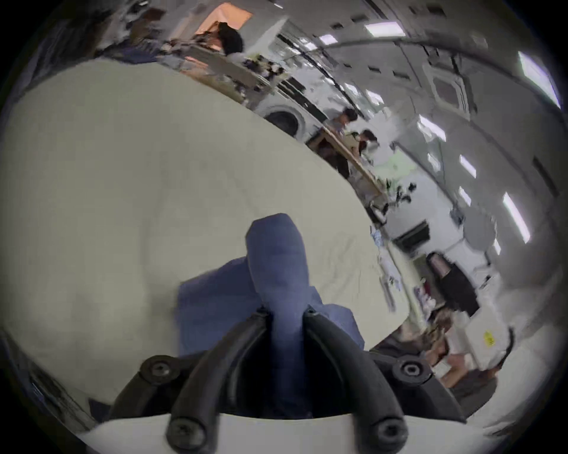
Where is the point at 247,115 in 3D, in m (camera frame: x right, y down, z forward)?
(-0.188, -0.568, 0.718)

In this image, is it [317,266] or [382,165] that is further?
[382,165]

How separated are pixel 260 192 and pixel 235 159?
0.12 m

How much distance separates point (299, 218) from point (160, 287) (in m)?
0.35

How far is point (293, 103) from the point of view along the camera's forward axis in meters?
1.17

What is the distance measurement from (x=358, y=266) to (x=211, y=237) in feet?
1.57

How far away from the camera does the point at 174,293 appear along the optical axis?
0.521ft

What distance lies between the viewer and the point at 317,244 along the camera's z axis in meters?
0.43

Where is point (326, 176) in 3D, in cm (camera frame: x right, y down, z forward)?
(24.7, -29.7, 94.2)

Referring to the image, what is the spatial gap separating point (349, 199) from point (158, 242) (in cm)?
103.7

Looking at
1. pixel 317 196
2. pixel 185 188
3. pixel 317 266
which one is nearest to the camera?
pixel 185 188

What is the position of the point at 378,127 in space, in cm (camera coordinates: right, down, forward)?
(370.2, -393.6, 518.3)

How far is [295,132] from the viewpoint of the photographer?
142.8 cm

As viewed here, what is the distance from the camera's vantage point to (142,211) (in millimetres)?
175

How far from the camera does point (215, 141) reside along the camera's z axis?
15.23 inches

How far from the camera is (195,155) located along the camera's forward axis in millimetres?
305

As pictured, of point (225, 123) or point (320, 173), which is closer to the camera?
point (225, 123)

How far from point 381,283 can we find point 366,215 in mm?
668

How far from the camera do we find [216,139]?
39.4 centimetres

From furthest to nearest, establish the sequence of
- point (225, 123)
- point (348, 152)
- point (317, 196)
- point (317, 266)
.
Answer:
point (348, 152), point (317, 196), point (225, 123), point (317, 266)

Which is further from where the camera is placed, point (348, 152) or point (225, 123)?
point (348, 152)

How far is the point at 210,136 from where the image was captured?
38.3 cm

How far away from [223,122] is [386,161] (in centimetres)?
585.7
